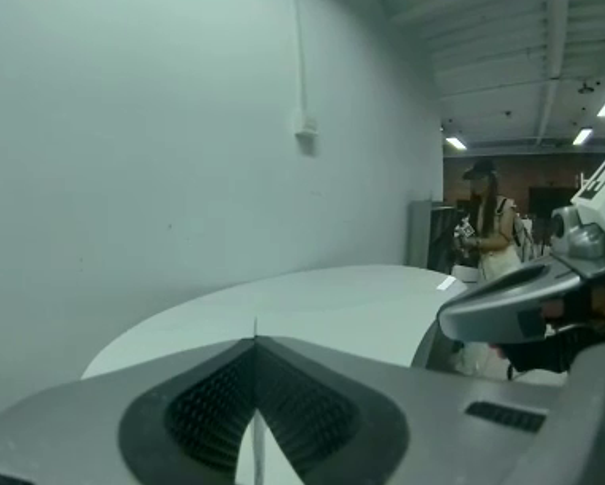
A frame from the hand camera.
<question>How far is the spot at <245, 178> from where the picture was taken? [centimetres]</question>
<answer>75.8 centimetres</answer>
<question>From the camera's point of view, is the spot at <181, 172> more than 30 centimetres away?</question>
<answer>yes</answer>
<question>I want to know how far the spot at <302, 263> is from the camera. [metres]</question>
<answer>1.007 metres</answer>
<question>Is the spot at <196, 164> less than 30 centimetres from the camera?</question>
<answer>no</answer>
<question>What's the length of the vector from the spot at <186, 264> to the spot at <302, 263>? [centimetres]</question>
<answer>48.8 centimetres</answer>
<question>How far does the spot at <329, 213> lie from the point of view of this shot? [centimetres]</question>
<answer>108.5 centimetres</answer>
